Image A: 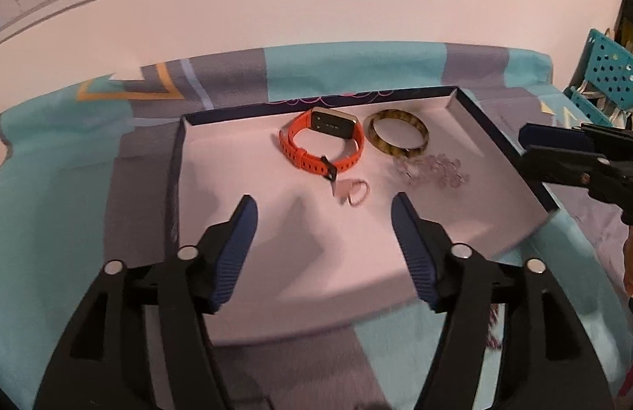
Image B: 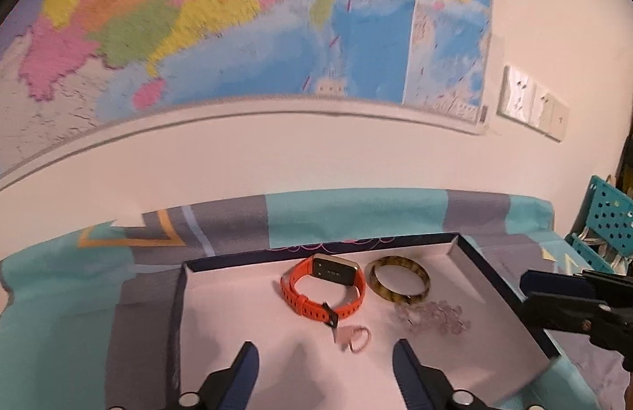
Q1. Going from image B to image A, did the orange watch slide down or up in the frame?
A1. Up

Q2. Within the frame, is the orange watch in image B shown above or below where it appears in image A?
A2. Below

